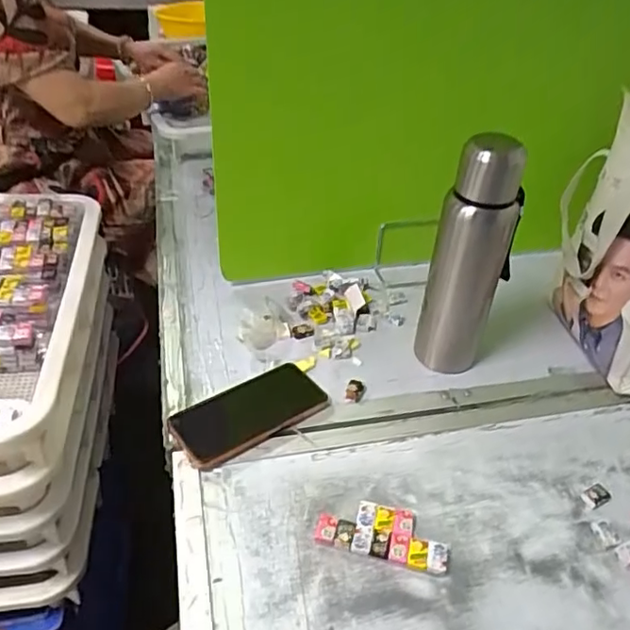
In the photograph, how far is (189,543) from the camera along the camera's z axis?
0.535 metres

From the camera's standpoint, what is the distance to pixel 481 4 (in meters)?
0.545

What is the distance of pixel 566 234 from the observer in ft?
2.403

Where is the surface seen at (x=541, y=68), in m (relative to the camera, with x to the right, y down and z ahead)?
(0.263, -0.287, 0.690)

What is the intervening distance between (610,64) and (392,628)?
683mm

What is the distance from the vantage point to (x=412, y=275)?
33.76 inches

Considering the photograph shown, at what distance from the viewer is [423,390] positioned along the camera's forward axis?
693 mm

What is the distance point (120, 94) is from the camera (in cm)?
99.4

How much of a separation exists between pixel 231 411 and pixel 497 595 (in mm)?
316

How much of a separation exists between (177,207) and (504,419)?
0.654 m

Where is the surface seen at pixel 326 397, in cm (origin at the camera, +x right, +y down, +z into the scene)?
(1.3, 9.3, 67.2)

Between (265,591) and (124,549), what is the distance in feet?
2.858

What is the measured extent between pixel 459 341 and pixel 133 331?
3.896 feet

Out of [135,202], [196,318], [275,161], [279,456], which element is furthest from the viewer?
[135,202]

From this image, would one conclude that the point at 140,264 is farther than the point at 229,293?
Yes

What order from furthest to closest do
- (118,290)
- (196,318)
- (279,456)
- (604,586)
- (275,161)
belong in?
(118,290), (275,161), (196,318), (279,456), (604,586)

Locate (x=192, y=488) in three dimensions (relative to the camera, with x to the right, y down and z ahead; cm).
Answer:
(-11.9, 16.9, 58.1)

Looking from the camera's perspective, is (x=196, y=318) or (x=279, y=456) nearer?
(x=279, y=456)

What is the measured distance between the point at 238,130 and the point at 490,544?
0.617 metres

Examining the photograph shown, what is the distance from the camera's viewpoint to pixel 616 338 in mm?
678

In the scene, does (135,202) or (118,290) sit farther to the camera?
(118,290)

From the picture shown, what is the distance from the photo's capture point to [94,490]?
794 mm

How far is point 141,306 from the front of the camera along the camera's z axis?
1.633 m
